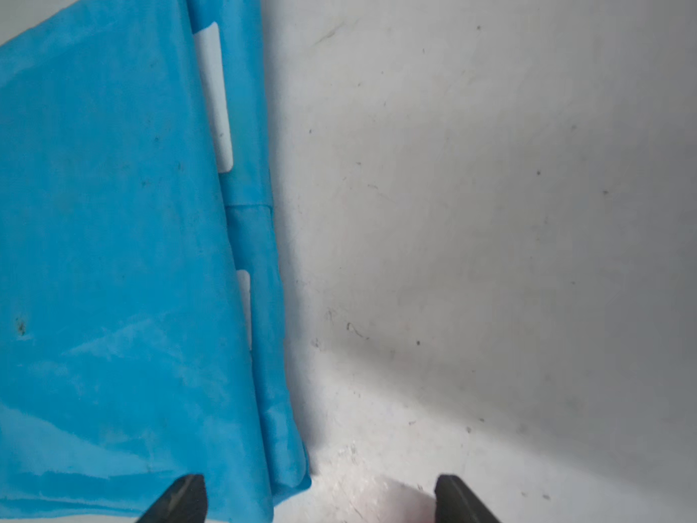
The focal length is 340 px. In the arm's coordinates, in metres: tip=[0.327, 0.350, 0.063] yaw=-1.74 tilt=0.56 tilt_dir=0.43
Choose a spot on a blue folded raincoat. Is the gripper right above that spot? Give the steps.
Blue folded raincoat: at (85, 260)
Where the gripper would land: (362, 434)
Gap right in the image ≈ -0.125 m
Gap up in the image ≈ 0.067 m
Image right, in the arm's axes = (cos(yaw), sin(yaw)) = (cos(-1.74), sin(-1.74)) = (-0.168, -0.986)
Image up, in the arm's axes = (-sin(yaw), cos(yaw)) = (0.986, -0.168)
Move = gap right · image right + gap up · image up = -0.125 · (-0.168, -0.986) + 0.067 · (0.986, -0.168) = (0.087, 0.112) m
New position = tip + move = (0.327, 0.350) + (0.087, 0.112) = (0.414, 0.462) m
Distance to move = √(0.087² + 0.112²) = 0.142 m
Lined up (within 0.02 m)? 0.142 ≥ 0.02, so no
